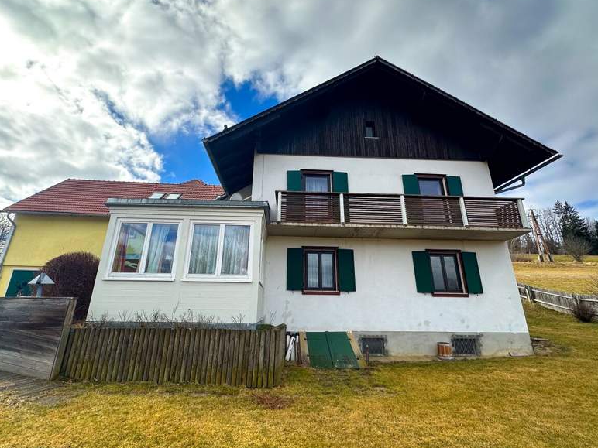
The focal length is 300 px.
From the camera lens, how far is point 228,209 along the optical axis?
8.96m

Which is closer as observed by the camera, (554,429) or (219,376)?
(554,429)

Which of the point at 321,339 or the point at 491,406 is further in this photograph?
the point at 321,339

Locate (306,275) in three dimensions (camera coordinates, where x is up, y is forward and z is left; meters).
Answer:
(-1.75, 10.74, -0.25)

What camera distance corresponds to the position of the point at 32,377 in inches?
253

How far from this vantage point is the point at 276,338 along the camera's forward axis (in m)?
6.96

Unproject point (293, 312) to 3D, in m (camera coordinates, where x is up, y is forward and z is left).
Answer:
(-2.90, 10.22, 0.18)

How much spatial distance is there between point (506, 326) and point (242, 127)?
11.7 metres

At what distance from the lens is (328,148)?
12235 millimetres

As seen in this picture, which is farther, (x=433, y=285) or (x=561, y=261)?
(x=561, y=261)

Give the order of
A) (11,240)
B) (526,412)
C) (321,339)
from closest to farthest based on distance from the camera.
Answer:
(526,412) < (321,339) < (11,240)

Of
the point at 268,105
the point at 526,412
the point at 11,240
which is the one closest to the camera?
the point at 526,412

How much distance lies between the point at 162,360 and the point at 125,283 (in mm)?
2717

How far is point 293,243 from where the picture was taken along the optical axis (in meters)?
10.8

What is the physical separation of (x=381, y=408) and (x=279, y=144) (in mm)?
9562

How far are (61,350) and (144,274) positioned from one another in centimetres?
241

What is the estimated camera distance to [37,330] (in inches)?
260

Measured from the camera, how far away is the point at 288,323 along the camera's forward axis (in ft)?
33.2

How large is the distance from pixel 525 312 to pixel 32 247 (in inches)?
1143

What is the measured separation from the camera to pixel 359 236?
1093 cm

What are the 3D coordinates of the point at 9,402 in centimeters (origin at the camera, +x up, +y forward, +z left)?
(-298, 516, 488)

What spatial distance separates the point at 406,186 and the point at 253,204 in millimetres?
6427

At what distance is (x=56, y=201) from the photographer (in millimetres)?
16718
